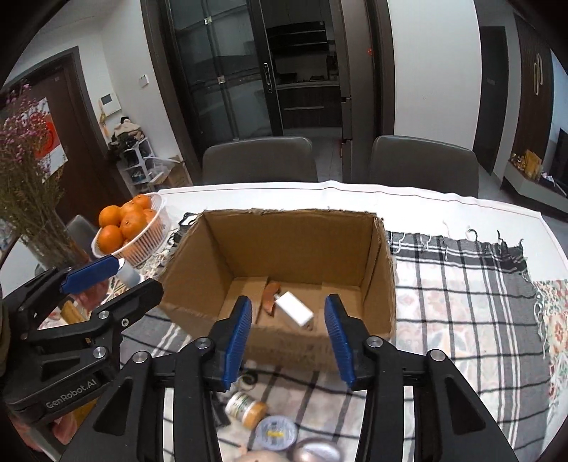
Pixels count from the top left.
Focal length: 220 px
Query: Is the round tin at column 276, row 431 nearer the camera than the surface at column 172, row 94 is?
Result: Yes
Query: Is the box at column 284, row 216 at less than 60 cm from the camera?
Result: Yes
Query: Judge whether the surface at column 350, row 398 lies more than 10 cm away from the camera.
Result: Yes
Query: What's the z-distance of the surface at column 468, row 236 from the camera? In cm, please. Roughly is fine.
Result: 36 cm
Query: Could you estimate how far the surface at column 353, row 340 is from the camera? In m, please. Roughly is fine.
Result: 0.08 m
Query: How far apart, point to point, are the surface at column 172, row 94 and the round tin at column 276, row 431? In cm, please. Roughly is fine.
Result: 187 cm
